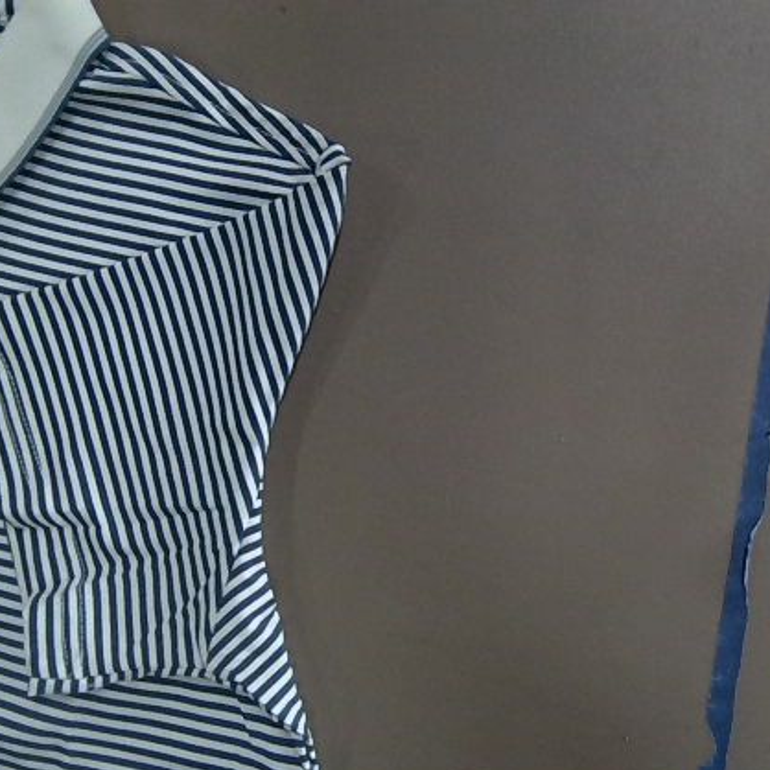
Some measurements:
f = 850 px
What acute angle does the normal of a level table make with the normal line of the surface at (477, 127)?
0 degrees

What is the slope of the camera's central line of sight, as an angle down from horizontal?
79 degrees

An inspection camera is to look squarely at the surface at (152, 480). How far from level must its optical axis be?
82 degrees

